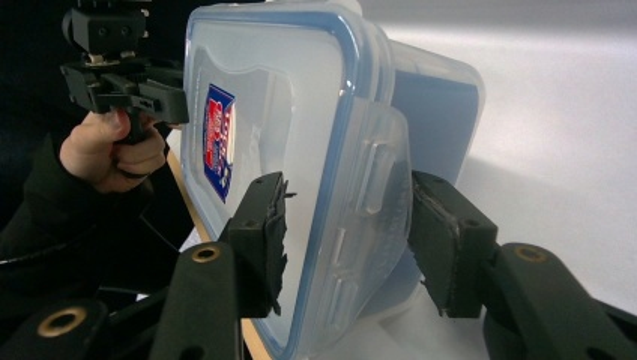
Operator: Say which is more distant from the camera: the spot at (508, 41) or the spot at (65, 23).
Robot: the spot at (65, 23)
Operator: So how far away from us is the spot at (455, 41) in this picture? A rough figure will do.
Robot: Maybe 21 cm.
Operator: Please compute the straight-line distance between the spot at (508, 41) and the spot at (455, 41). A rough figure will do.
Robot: About 3 cm.
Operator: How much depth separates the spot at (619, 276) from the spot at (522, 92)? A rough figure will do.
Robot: Looks like 5 cm.
